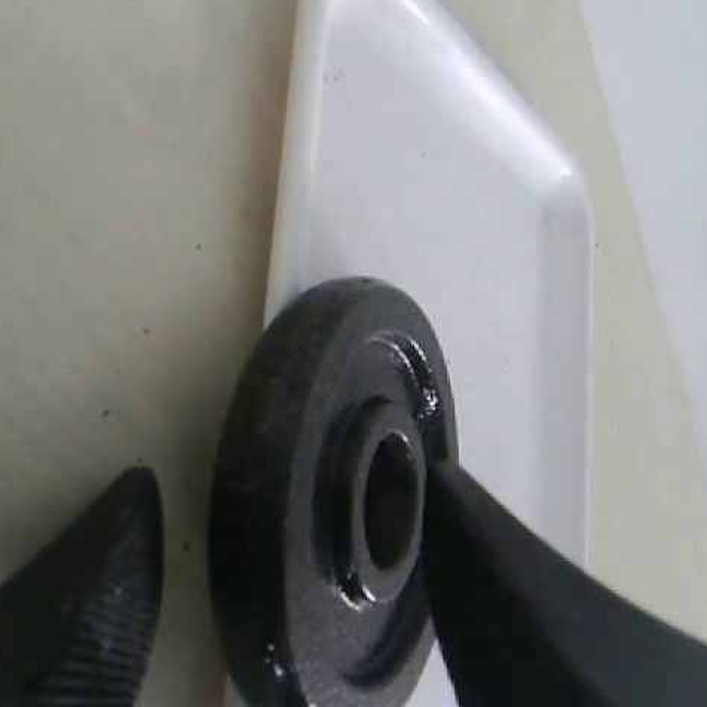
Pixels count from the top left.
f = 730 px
How far forward of the tool tip is the white tray at (447,217), along the tool axis?
=> Something like 0.117 m.
What vertical offset, in the gripper frame, lies between the white tray at (447,217) and the gripper's approach axis?
=> Around 0.023 m up, I think.
How far must the arm move sideways so the gripper is aligned with the black plate at (271,559)?
=> Roughly 0.003 m to the left for the black plate at (271,559).
Determine if the white tray at (447,217) is positioned left of the end effector. Return a boolean.
=> False
Find the gripper-frame vertical offset from the pointing axis to the black plate at (271,559).
=> 0.005 m down relative to the gripper axis.
Looking at this photo, what's the depth of the black plate at (271,559)?
=> It's 0.116 m away.
